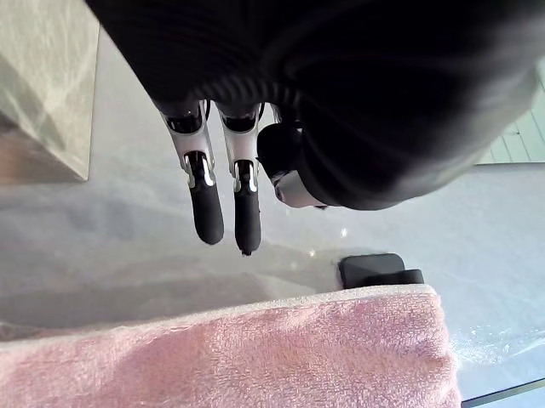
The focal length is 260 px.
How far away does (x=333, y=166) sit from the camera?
6.9 centimetres

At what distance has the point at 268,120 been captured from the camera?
256 millimetres

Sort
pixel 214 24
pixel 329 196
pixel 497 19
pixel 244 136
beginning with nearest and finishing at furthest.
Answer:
pixel 497 19 < pixel 214 24 < pixel 329 196 < pixel 244 136

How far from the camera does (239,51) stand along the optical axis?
6.0 cm

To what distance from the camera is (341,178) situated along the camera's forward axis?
0.231ft

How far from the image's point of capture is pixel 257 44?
5.7 centimetres

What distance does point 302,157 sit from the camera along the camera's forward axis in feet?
0.268

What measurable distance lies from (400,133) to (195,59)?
52 millimetres

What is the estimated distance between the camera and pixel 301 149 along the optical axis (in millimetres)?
83

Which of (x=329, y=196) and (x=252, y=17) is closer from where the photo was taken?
(x=252, y=17)

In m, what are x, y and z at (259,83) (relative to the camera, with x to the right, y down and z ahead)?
(-0.005, -0.034, 0.068)

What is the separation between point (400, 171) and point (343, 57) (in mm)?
28

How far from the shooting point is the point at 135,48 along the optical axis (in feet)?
0.209

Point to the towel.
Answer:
(256, 348)

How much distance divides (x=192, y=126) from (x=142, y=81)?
0.028m

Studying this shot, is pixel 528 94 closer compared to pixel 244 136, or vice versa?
pixel 528 94

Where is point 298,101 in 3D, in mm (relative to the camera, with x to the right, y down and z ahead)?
(5, -28, 65)
